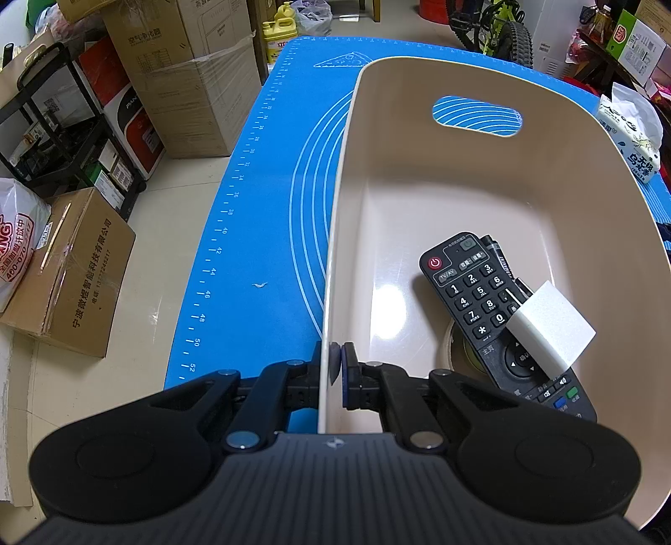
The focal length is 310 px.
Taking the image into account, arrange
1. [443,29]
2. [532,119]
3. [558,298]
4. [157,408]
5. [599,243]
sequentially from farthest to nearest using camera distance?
[443,29] > [532,119] > [599,243] > [558,298] > [157,408]

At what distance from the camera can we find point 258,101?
341 millimetres

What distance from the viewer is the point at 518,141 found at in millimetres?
227

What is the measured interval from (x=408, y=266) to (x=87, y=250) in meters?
0.763

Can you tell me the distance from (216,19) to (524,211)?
88.2cm

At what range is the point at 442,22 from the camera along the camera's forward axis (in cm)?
145.5

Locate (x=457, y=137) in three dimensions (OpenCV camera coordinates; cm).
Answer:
(10.2, -11.8, 23.9)

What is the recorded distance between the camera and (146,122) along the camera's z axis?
2.601ft

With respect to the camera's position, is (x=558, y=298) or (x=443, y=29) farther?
(x=443, y=29)

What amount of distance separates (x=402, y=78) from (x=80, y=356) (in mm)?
985

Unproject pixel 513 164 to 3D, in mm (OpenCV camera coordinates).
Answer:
(164, -102, 247)

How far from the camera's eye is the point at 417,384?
3.50 inches

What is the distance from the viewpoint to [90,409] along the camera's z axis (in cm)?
58.6

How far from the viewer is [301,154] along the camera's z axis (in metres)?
0.295

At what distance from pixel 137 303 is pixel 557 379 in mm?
884

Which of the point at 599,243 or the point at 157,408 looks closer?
the point at 157,408

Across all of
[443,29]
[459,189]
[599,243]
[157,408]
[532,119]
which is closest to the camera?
[157,408]

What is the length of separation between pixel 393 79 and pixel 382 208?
110mm

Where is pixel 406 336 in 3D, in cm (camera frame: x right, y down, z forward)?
(4.8, 4.4, 21.6)

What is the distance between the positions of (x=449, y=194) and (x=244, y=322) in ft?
0.693

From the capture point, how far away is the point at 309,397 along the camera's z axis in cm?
9.5

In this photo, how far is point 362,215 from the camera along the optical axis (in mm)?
247

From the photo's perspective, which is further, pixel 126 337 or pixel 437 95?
pixel 126 337
